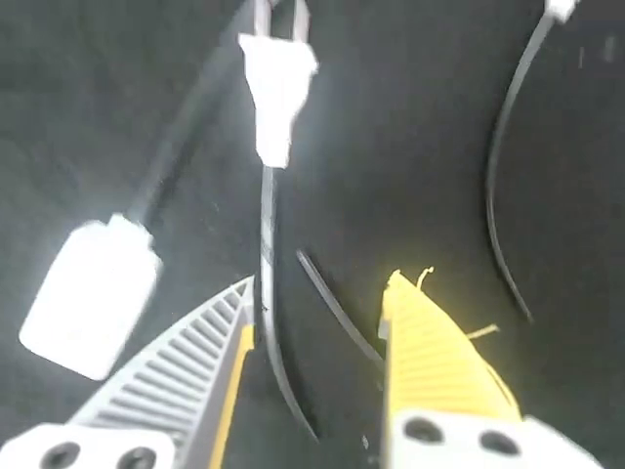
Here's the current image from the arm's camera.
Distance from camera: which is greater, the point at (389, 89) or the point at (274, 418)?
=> the point at (274, 418)
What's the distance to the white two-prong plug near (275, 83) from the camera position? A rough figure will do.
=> 6 inches
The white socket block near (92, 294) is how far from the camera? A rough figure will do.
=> 6 inches
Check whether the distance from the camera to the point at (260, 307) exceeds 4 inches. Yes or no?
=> yes
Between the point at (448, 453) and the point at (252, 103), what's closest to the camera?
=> the point at (448, 453)
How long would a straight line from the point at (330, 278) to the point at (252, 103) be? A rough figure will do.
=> 3 inches
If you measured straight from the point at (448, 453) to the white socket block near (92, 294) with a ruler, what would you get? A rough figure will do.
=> 5 inches
